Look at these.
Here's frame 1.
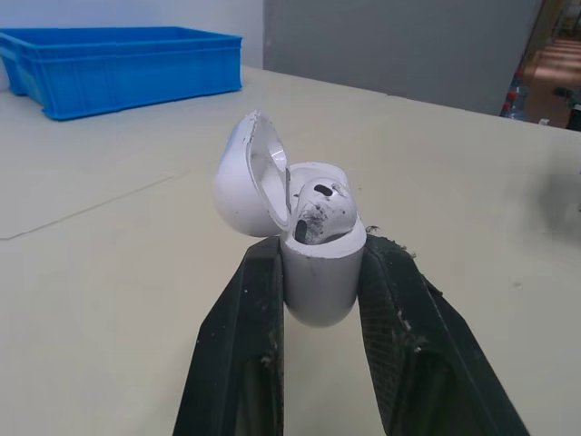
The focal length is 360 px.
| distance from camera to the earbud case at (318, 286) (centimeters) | 8 |
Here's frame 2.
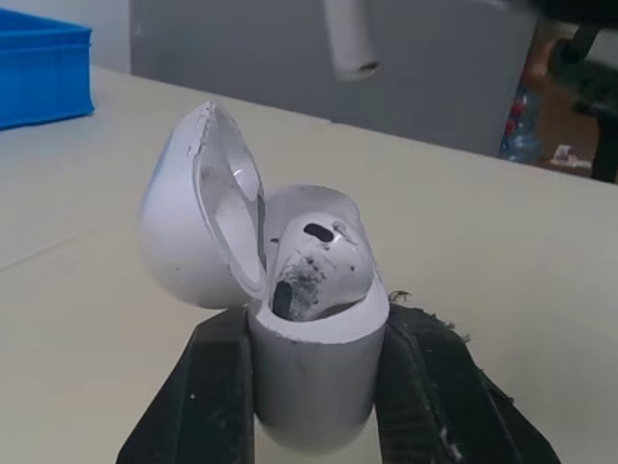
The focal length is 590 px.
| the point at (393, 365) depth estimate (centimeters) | 8 |
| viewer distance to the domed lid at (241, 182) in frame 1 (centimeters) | 7 |
